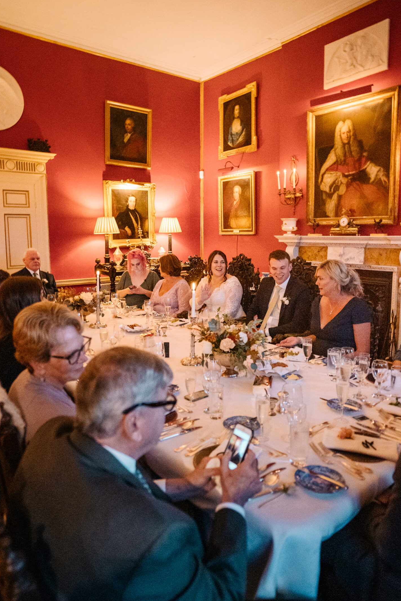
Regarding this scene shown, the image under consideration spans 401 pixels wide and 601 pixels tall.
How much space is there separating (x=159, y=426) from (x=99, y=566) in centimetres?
35

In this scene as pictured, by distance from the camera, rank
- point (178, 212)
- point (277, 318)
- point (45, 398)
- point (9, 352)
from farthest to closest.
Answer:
point (178, 212), point (277, 318), point (9, 352), point (45, 398)

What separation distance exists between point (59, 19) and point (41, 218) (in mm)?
2730

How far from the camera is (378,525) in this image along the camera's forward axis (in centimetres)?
131

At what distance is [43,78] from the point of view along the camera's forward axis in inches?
225

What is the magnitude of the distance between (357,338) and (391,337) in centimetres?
212

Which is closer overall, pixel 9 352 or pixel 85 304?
pixel 9 352

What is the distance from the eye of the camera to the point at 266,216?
6478mm

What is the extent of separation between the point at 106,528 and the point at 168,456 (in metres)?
0.75

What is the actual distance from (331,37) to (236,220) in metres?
3.00

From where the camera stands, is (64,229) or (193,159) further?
(193,159)

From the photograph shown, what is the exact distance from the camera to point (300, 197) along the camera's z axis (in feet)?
19.0

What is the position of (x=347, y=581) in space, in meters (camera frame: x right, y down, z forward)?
(0.47, 0.88, 1.31)

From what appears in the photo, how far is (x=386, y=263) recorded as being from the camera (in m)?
4.84

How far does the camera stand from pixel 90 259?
21.4 feet

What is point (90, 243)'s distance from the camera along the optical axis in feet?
21.3

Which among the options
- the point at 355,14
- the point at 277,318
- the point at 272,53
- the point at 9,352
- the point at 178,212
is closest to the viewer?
the point at 9,352

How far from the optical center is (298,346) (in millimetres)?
2820

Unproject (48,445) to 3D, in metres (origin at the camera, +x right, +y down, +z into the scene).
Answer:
(-0.38, 0.37, 1.04)

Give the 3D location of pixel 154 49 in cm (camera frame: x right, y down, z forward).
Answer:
(-74, -404, 629)

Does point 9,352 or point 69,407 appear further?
point 9,352

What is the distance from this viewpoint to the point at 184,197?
24.8 feet

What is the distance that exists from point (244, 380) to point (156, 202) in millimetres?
5497
